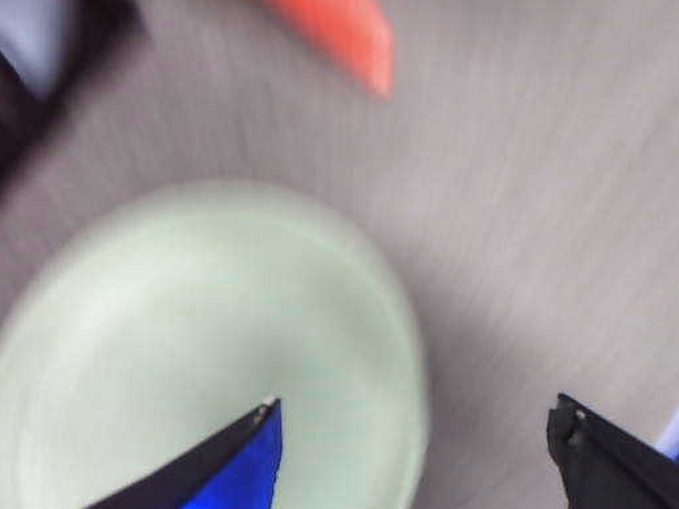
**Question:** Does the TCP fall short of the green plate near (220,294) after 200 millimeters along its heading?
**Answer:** Nope

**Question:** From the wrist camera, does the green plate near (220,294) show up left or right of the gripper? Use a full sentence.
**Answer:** Aligning the TCP with the green plate near (220,294) requires a shift to the left.

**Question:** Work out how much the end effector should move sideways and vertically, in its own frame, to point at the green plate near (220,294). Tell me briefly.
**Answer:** Shift 97 millimeters to the left and 32 millimeters down.

